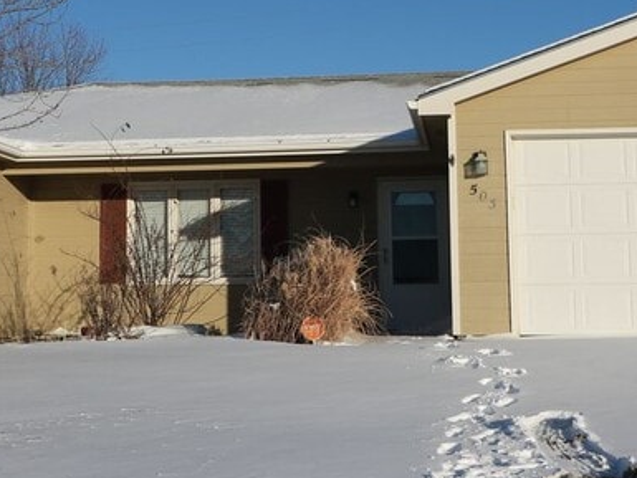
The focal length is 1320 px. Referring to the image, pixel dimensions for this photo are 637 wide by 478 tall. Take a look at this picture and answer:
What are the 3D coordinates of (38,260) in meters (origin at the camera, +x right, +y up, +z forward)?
(-3.45, -0.26, 16.25)

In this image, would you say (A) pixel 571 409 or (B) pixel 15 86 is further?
(B) pixel 15 86

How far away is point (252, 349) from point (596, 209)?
3.54 meters

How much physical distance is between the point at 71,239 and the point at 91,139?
1.50 metres

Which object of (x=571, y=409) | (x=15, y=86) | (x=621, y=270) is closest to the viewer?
(x=571, y=409)

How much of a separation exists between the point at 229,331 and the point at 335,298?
3.72 metres

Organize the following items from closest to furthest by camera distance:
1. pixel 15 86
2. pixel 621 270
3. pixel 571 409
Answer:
pixel 571 409 < pixel 621 270 < pixel 15 86

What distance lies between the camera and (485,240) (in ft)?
40.2

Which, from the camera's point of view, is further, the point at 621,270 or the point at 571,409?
the point at 621,270

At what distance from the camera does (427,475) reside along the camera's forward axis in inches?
235

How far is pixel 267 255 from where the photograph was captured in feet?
50.9

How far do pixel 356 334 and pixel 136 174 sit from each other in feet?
15.1

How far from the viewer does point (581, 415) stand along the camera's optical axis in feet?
24.1

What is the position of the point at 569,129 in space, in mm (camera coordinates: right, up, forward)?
(2330, 1018, 12193)

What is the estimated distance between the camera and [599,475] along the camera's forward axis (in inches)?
230

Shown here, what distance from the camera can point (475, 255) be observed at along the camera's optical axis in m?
12.2

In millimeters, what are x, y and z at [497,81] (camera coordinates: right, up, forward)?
(1675, 1477, 12283)

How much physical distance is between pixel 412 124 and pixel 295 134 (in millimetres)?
1352

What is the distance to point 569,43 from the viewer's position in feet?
39.6

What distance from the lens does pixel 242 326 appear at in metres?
14.7

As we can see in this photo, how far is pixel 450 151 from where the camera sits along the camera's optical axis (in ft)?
40.7

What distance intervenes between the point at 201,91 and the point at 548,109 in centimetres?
772
